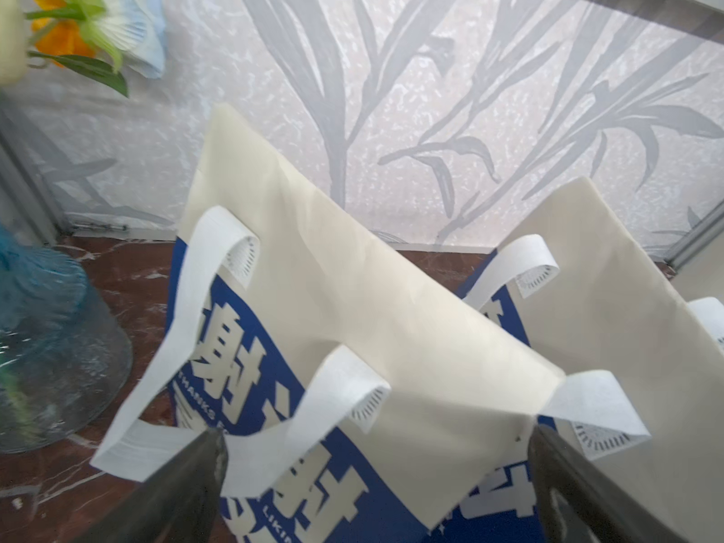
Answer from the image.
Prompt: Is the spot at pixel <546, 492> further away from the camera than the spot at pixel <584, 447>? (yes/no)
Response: no

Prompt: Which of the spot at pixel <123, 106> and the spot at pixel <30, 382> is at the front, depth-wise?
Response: the spot at pixel <30, 382>

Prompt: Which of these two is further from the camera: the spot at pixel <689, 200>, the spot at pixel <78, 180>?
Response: the spot at pixel <689, 200>

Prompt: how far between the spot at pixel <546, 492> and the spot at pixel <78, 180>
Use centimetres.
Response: 55.9 cm

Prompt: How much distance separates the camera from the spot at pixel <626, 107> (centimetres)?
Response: 44.5 cm

